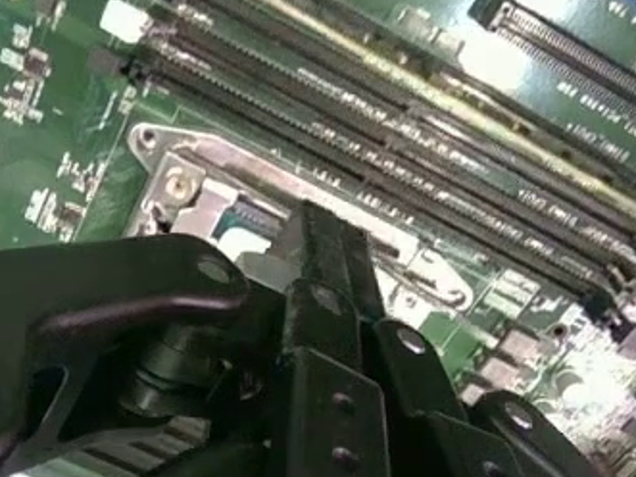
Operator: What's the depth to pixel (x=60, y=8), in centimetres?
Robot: It's 18.4 cm away.
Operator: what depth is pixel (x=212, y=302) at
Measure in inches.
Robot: It's 4.1 in away.
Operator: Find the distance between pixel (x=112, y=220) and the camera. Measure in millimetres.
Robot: The depth is 208 mm.
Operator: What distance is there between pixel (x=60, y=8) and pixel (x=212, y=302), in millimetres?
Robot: Just about 113 mm.
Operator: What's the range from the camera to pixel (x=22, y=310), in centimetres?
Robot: It's 8.2 cm away.
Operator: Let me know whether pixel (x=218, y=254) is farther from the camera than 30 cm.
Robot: No
